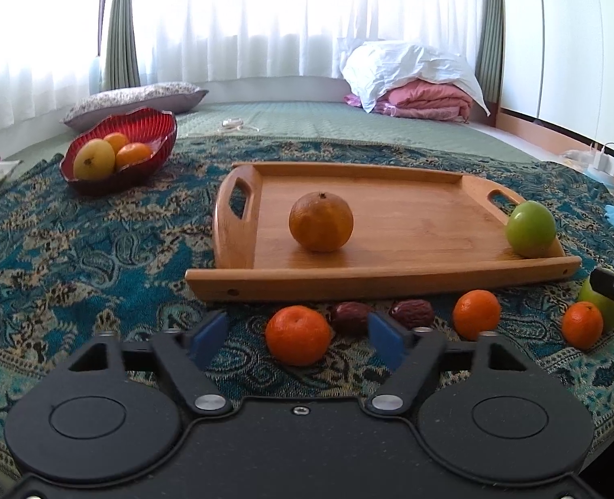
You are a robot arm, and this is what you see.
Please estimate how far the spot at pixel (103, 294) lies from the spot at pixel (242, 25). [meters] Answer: 1.718 m
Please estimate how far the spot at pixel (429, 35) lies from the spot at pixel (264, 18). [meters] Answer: 0.992 m
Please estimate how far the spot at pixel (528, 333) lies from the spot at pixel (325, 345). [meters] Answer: 0.164 m
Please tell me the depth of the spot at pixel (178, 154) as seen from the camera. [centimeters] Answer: 53.7 cm
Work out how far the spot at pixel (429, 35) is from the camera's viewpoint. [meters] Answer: 1.388 m
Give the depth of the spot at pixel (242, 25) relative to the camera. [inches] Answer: 51.8 in
